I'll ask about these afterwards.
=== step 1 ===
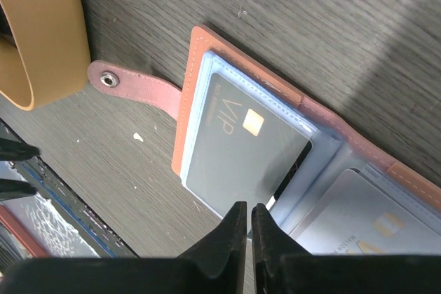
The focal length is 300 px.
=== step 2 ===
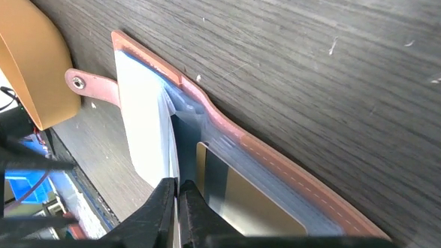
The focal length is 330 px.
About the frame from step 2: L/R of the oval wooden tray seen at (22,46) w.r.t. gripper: left
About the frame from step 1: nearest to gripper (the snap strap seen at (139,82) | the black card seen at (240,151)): the black card
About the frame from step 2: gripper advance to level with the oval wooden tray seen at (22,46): 133 mm
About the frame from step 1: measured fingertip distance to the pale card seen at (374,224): 58 mm
